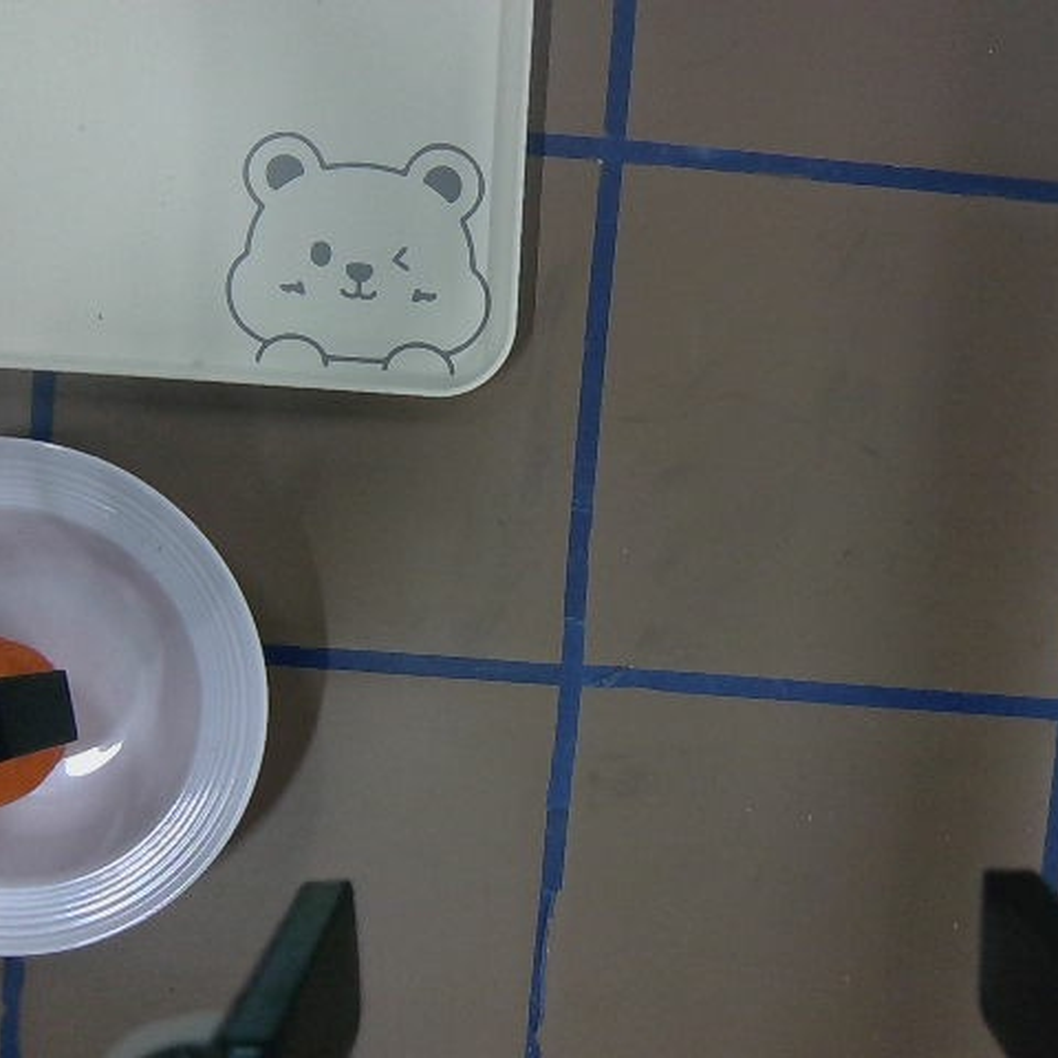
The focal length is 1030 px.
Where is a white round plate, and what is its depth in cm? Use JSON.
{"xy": [25, 541], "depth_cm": 44.1}
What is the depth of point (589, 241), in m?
0.463
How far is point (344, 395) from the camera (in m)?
0.462
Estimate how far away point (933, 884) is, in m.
0.492
